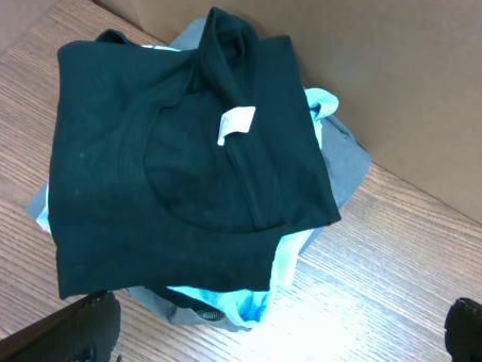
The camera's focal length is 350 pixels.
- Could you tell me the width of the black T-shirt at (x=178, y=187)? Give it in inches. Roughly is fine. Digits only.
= 8
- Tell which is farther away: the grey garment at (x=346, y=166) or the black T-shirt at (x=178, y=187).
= grey garment
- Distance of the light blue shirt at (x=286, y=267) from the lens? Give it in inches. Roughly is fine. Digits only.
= 12
